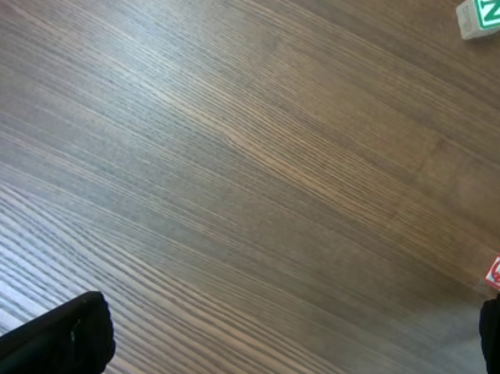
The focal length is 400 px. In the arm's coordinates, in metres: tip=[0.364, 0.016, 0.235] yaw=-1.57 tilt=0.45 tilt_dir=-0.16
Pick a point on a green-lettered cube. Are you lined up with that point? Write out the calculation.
Green-lettered cube: at (485, 15)
Spot straight below the gripper: (277, 208)
Error right in the image ≈ 0.167 m
Error up in the image ≈ 0.162 m
Image right, in the arm's axes = (cos(yaw), sin(yaw)) = (cos(-1.57), sin(-1.57)) = (0.001, -1.000)
Image up, in the arm's axes = (-sin(yaw), cos(yaw)) = (1.000, 0.001)
Move = error right · image right + error up · image up = 0.167 · (0.001, -1.000) + 0.162 · (1.000, 0.001) = (0.162, -0.167) m
New position = tip + move = (0.364, 0.016) + (0.162, -0.167) = (0.526, -0.151) m
Length of the move = √(0.162² + (-0.167)²) = 0.233 m
Lined up (within 0.02 m)? 0.233 ≥ 0.02, so no
